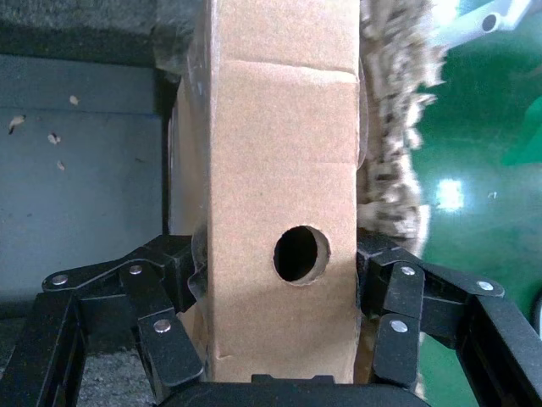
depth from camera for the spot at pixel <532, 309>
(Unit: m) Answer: 1.389 metres
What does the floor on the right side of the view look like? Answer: It is a shiny green floor that reflects light.
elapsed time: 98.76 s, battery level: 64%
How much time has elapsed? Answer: The elapsed time is 98.76 s.
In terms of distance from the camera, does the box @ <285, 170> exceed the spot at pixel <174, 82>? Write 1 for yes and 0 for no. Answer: 0
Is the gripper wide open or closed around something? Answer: The gripper is closed around a cardboard box, with a finger on each side of it.
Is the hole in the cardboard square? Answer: No, the hole in the cardboard is round.
